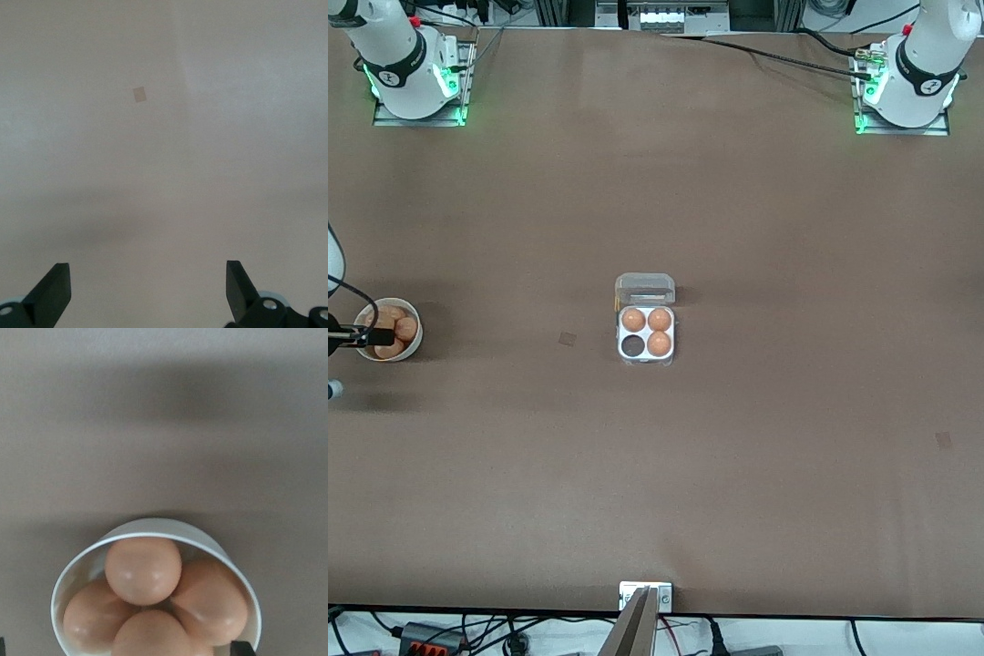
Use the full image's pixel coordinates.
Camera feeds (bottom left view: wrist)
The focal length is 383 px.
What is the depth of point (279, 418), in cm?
20.6
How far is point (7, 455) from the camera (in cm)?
23.1
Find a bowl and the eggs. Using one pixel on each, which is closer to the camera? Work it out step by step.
Bowl: at (154, 524), depth ≈ 22.0 cm
Eggs: at (143, 568), depth ≈ 19.4 cm
Compare the depths: 19.4 < 22.0
Closer: eggs
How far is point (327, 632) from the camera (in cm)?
25.8
